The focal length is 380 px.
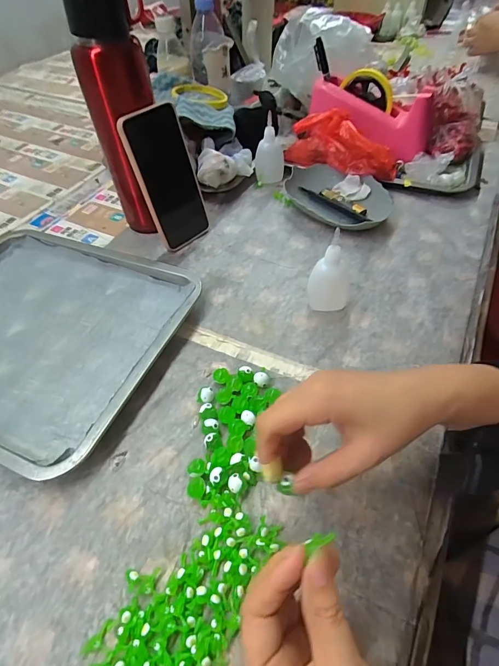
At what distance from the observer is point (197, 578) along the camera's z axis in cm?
26.4

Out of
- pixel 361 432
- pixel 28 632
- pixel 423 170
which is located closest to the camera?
pixel 361 432

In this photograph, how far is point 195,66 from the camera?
0.673 m

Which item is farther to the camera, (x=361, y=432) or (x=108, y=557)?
(x=108, y=557)

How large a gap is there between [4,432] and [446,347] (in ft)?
1.424

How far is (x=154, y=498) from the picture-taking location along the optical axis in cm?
30.4

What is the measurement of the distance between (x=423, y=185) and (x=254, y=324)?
1.134ft

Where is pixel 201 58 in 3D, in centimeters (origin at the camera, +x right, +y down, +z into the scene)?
(-8.5, -47.9, 65.8)

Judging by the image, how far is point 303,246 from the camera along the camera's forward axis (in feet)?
1.648

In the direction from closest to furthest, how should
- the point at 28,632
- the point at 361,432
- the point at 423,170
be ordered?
the point at 361,432, the point at 28,632, the point at 423,170

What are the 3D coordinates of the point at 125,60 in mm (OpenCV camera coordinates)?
(-135, -296, 409)

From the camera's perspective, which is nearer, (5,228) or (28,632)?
(28,632)

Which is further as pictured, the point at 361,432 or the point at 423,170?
the point at 423,170

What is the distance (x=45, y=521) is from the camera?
0.974ft

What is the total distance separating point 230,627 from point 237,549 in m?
0.045

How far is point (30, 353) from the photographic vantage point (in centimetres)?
40.3

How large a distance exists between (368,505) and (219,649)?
14.1cm

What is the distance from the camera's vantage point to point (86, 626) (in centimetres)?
25.3

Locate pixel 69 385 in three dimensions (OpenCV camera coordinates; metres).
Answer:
(-0.180, 0.053, 0.377)

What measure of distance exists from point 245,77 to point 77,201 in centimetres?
38.8

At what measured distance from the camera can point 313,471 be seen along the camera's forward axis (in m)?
0.232

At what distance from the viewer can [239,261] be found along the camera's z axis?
0.490 metres

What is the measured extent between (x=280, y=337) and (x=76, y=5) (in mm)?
380
